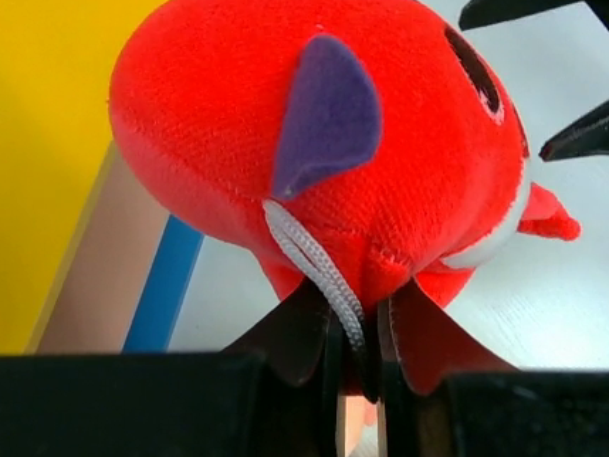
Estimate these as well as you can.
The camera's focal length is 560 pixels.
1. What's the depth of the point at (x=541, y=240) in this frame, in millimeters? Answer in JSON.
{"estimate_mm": 583}
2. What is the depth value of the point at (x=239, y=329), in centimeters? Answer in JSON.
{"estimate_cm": 56.6}
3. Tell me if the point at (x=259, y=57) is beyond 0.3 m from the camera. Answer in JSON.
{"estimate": false}
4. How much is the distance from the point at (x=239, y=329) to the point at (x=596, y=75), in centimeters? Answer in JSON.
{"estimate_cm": 51.4}
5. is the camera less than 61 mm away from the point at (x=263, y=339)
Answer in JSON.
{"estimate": false}
